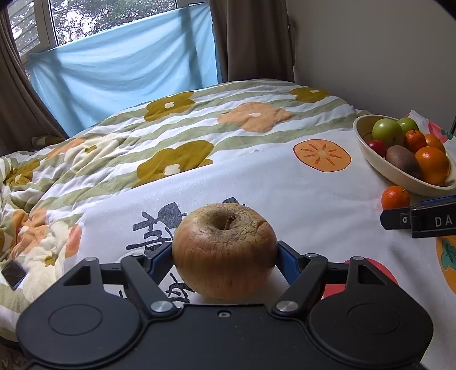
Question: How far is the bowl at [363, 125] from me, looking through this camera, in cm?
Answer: 28.5 centimetres

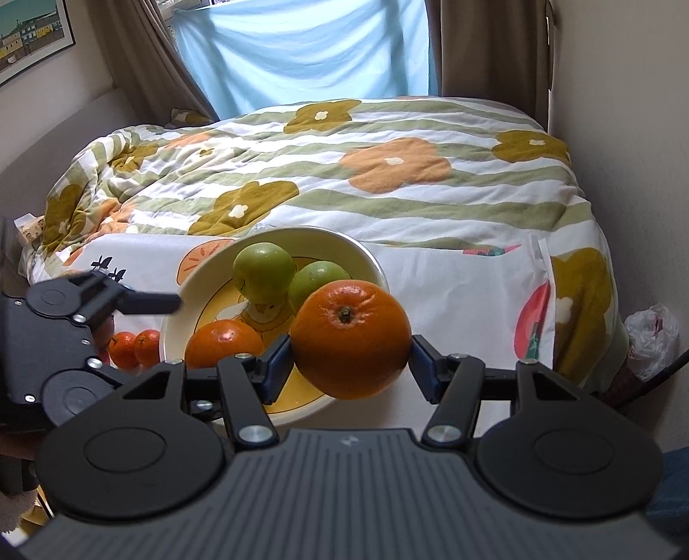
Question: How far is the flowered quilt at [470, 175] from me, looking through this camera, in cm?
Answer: 72.0 centimetres

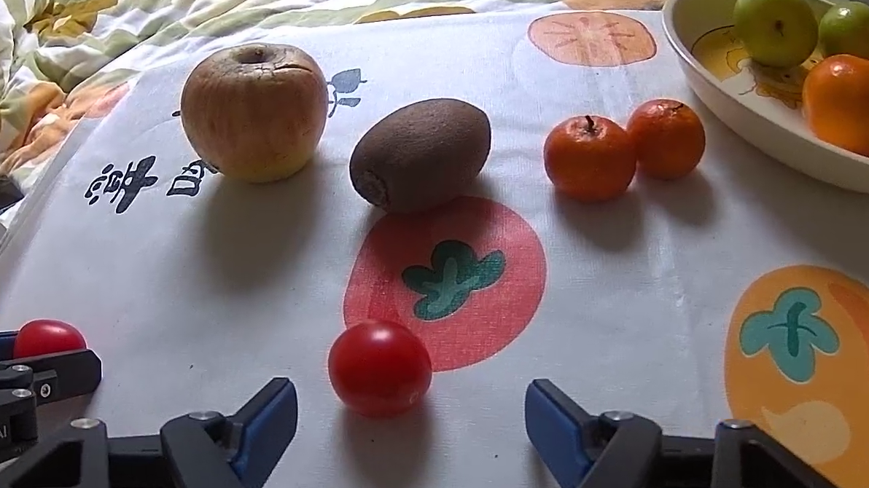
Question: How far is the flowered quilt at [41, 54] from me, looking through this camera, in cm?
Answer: 86.3 centimetres

